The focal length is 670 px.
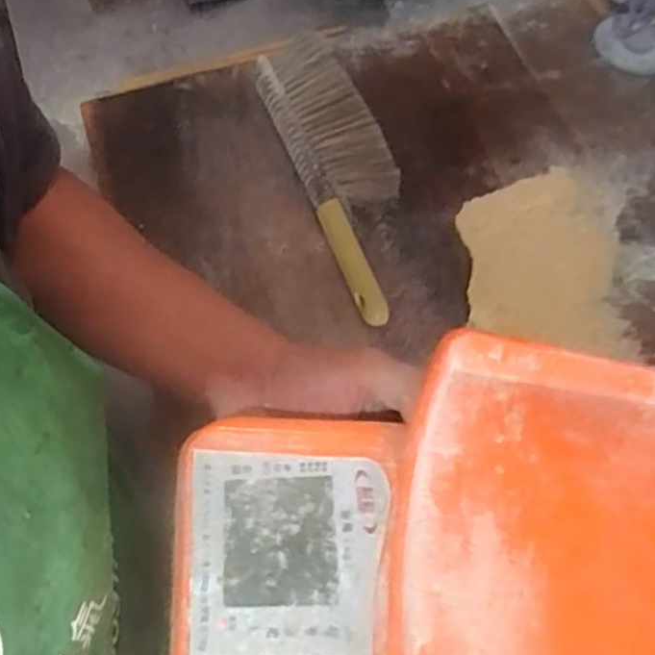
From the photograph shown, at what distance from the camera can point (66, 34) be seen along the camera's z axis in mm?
746

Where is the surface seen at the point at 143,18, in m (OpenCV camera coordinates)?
(-0.219, -0.368, 0.763)

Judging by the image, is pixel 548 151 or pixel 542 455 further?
pixel 548 151

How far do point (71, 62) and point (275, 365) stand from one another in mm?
568

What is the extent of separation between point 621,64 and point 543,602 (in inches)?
24.42

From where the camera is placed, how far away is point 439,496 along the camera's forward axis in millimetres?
292

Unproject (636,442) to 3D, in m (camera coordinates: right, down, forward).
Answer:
(0.156, 0.058, 0.370)

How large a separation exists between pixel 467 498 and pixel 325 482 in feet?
0.210

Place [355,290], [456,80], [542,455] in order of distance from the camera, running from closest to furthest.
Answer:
[542,455] < [355,290] < [456,80]

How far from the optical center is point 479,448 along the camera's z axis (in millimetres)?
312

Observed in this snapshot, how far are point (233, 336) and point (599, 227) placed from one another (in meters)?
0.418

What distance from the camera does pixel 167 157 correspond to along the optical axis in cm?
64.7

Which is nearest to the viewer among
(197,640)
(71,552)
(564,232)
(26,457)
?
(26,457)

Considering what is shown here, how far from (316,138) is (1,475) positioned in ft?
1.582

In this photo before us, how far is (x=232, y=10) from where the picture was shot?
77.9 centimetres

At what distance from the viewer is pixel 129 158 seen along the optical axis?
2.108 ft

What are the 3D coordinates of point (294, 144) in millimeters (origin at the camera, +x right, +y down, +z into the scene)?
(-32, -173, 626)

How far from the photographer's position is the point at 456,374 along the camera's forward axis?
12.74 inches

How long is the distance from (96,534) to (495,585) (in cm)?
16.3

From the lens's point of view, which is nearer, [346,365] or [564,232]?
[346,365]

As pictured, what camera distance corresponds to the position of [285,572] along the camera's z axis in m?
0.307

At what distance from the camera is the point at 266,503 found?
318 mm

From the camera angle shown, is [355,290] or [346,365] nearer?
[346,365]
